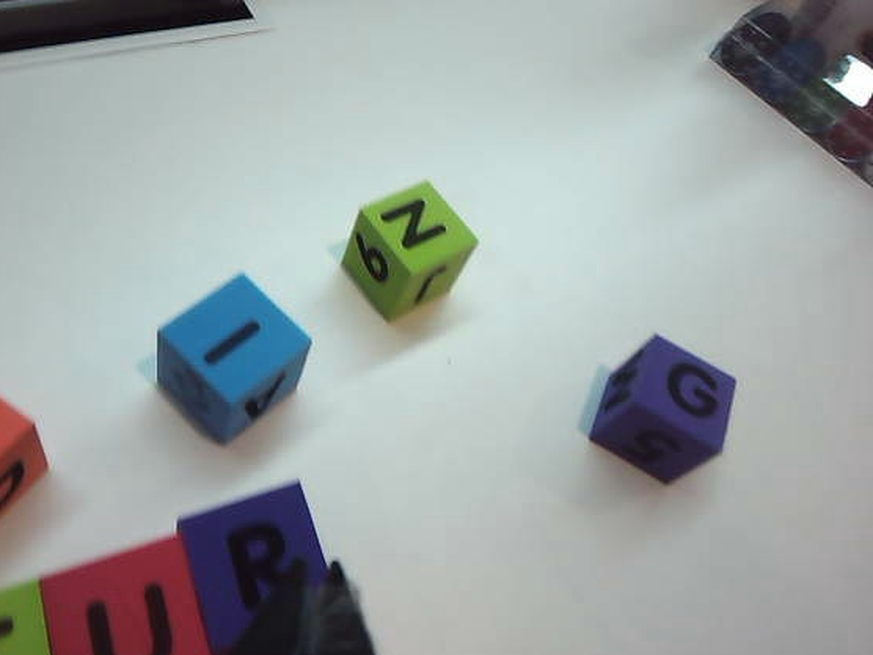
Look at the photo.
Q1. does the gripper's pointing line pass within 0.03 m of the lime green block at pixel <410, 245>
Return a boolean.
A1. false

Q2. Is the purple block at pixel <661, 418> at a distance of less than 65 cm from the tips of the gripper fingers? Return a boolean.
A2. true

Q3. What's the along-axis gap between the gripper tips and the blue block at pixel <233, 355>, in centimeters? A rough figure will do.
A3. 21 cm

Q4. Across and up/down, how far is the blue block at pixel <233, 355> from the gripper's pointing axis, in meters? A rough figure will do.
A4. left by 0.06 m, then down by 0.10 m

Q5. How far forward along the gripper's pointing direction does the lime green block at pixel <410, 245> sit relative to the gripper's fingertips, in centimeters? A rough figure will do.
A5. 29 cm

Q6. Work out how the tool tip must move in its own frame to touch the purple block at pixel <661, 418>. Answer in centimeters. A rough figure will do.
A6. right by 15 cm, then down by 15 cm, then forward by 23 cm

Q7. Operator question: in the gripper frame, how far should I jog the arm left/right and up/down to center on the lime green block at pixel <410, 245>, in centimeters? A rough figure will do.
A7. right by 2 cm, then down by 8 cm

